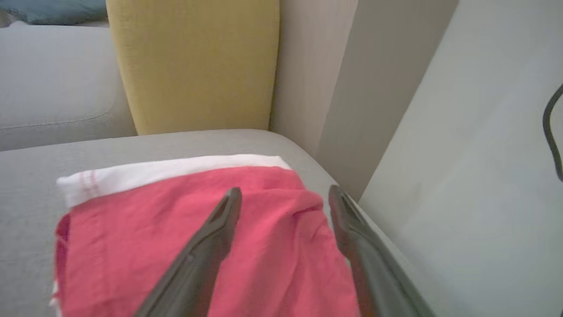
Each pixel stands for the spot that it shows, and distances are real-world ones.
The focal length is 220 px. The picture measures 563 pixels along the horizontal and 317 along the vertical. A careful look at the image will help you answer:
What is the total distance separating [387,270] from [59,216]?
272mm

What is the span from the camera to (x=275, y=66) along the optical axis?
476 millimetres

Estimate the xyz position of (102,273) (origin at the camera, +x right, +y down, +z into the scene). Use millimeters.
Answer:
(-90, 49, 105)

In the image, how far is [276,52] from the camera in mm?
459

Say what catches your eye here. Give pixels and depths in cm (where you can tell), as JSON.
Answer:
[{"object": "garment", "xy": [175, 246]}, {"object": "white band", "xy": [175, 169]}, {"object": "pale wall", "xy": [461, 175], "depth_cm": 42.4}]

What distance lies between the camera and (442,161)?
0.45 meters

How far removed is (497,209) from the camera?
0.38 meters

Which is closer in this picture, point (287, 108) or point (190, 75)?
point (190, 75)

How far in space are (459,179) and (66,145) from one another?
0.68 meters

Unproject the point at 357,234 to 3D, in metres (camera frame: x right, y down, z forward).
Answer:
(0.028, 0.021, 0.079)

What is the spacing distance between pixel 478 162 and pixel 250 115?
1.559ft

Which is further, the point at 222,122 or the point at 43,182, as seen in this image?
the point at 222,122

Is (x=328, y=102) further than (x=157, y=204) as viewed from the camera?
Yes

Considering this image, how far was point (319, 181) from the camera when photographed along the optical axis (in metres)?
0.34

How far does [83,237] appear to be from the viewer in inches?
4.31

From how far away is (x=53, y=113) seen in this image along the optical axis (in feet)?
1.32

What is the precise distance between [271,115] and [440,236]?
495 millimetres

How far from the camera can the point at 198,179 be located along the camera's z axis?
141 mm
